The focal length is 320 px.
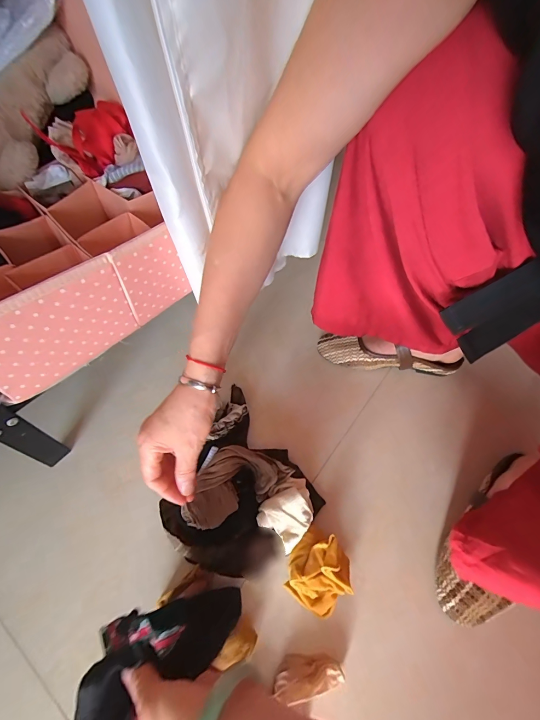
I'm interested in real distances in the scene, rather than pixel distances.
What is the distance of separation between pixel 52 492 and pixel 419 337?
0.548 meters

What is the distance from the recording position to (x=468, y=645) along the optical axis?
385 millimetres

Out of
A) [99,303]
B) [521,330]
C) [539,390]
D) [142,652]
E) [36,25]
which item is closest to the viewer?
[142,652]

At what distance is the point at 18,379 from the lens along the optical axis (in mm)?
313

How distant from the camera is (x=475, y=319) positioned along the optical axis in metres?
0.324

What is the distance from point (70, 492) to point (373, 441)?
43.8cm

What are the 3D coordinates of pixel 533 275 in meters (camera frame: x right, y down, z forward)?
(0.233, -0.075, 0.284)

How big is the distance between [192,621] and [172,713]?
3.85 inches

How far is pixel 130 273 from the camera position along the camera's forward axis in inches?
13.23

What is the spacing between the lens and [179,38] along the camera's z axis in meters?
0.197

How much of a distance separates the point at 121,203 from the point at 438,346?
1.577 ft

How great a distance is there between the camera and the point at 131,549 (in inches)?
15.92

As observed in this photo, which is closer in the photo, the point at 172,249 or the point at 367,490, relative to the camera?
the point at 172,249

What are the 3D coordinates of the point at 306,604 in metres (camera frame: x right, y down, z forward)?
(0.043, 0.282, 0.369)

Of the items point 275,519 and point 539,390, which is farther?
point 539,390

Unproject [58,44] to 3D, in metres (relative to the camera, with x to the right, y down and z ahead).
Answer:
(-0.262, -0.391, 0.396)

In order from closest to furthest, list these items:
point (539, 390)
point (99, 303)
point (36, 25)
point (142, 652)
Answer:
point (142, 652)
point (99, 303)
point (36, 25)
point (539, 390)

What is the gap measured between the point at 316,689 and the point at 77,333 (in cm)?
43.2

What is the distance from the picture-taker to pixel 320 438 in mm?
493

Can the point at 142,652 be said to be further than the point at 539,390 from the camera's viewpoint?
No

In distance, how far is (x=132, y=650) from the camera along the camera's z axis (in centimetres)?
25.9

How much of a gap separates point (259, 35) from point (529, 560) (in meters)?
0.442

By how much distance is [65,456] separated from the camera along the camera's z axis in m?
0.440
